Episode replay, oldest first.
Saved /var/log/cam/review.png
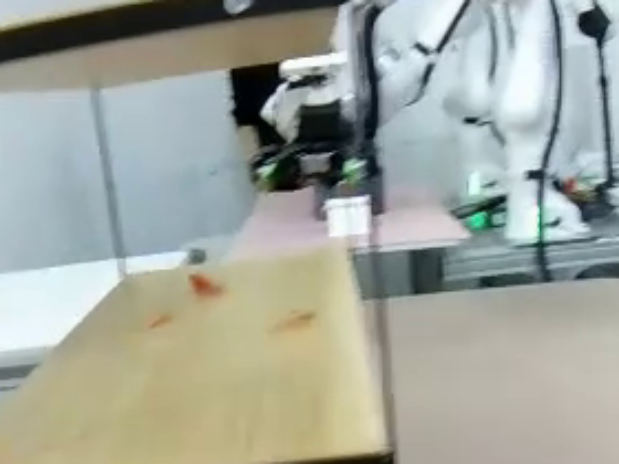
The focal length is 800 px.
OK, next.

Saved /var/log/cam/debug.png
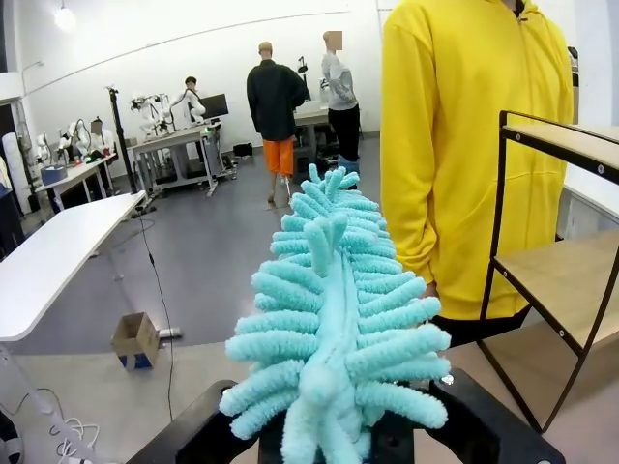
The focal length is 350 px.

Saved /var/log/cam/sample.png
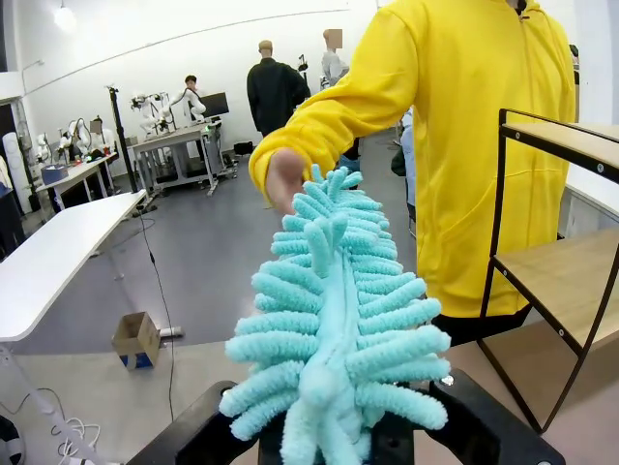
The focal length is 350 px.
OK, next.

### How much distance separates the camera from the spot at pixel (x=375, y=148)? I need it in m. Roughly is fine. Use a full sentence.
The spot at pixel (x=375, y=148) sits 5.4 m from the camera.

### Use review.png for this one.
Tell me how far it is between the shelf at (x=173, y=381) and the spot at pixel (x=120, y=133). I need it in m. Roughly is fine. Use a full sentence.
The Euclidean distance from the shelf at (x=173, y=381) to the spot at pixel (x=120, y=133) measures 3.3 m.

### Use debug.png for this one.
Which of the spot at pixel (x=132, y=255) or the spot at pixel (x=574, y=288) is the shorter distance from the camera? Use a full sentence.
In the depth comparison of the spot at pixel (x=132, y=255) and the spot at pixel (x=574, y=288), the closer one is the spot at pixel (x=574, y=288).

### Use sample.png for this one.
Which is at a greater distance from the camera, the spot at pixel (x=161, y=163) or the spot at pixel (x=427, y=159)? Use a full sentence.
Between the spot at pixel (x=161, y=163) and the spot at pixel (x=427, y=159), the object deeper in the scene is the spot at pixel (x=161, y=163).

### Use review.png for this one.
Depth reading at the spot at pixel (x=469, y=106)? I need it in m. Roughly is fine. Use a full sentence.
The range from the camera to the spot at pixel (x=469, y=106) is 2.7 m.

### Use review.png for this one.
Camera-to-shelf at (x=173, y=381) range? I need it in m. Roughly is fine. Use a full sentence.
The distance between the lens and the shelf at (x=173, y=381) is 0.4 m.

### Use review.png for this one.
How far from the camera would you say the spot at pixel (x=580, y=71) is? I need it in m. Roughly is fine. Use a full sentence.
The spot at pixel (x=580, y=71) lies at roughly 2.9 m from the camera.

